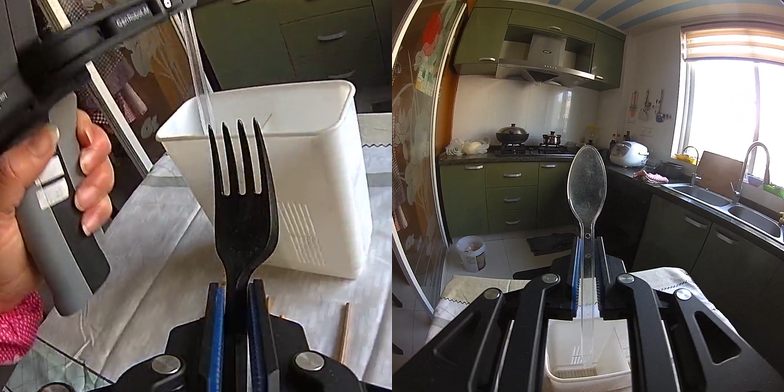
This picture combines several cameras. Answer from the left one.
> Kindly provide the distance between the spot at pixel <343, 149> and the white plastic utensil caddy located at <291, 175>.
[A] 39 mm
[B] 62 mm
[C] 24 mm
[A]
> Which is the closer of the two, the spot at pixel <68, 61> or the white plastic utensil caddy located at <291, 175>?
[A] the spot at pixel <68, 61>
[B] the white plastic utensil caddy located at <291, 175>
[A]
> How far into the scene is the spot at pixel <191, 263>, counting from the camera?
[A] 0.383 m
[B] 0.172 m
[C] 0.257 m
[A]
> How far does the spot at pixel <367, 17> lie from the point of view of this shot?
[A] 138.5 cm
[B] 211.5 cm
[A]
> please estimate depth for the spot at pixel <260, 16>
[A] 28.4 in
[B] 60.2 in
[B]
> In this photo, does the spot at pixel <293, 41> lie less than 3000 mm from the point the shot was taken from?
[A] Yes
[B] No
[A]
